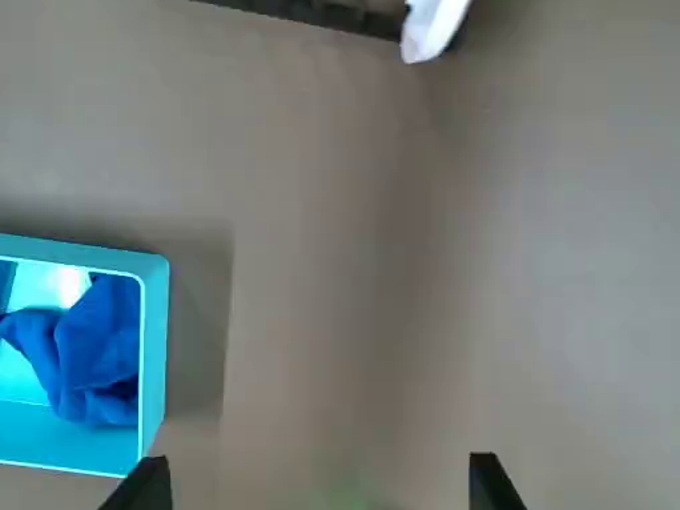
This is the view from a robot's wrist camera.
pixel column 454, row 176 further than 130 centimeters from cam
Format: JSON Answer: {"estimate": false}
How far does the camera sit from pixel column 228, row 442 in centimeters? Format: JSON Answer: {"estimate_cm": 66.3}
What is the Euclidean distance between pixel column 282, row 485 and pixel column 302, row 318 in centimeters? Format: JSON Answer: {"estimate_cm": 24.3}
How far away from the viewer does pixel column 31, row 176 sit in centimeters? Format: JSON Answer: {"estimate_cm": 58.2}
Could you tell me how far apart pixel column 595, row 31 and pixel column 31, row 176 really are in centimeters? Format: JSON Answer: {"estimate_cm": 62.4}
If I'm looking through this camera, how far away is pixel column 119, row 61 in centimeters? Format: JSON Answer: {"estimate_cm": 54.9}
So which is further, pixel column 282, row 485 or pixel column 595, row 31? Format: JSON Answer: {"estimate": "pixel column 282, row 485"}
